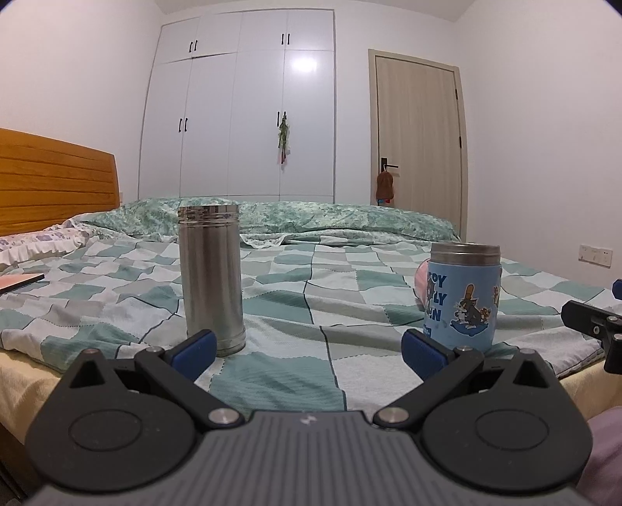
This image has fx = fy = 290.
Input: What is the distance between the camera and the spot at pixel 404,162?
[a] 2 feet [b] 7 feet [c] 4 feet [d] 1 foot
Output: b
Input: Is the separation between the spot at pixel 334,83 and the camera under 5 feet?
[a] Yes [b] No
Output: b
Input: Distance of the spot at pixel 201,55 from the lens?
[a] 7 feet [b] 12 feet
Output: a
Input: Of the spot at pixel 249,37 and the spot at pixel 429,217, which has the smaller depth?
[a] the spot at pixel 249,37 [b] the spot at pixel 429,217
Output: b
Input: How much distance separates the camera from the spot at pixel 423,60?
[a] 7 feet [b] 4 feet
Output: a
Input: The spot at pixel 334,83 to the spot at pixel 404,162, how far?
[a] 2 feet [b] 3 feet [c] 1 foot
Output: b
Input: Tell me the distance between the spot at pixel 429,217 and the spot at pixel 423,60.
[a] 6 feet [b] 9 feet
Output: a
